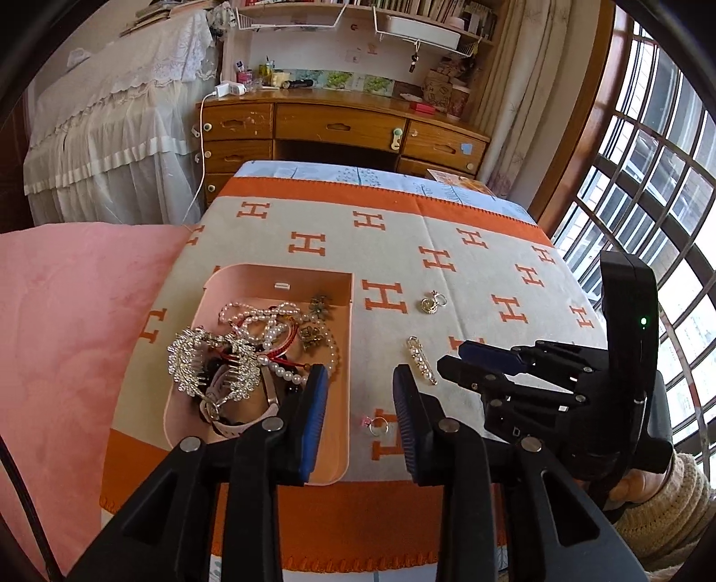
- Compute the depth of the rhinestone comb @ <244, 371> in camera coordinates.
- 18.8 cm
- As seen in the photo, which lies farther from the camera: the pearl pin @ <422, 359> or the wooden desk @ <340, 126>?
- the wooden desk
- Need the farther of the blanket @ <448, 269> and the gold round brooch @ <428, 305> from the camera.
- the blanket
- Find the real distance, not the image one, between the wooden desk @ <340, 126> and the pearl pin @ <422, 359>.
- 94.5 cm
